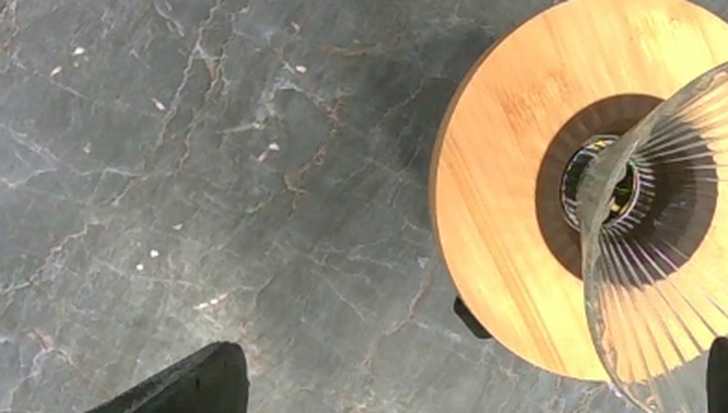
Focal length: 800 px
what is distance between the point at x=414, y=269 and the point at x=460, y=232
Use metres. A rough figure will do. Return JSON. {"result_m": 0.10}
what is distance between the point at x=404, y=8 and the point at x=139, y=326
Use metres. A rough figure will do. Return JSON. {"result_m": 0.16}
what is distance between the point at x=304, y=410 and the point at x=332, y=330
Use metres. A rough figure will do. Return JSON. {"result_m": 0.04}
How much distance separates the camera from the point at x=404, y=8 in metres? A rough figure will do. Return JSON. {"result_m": 0.32}
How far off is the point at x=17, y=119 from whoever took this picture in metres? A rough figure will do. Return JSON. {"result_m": 0.31}
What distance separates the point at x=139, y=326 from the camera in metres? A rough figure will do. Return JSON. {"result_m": 0.32}
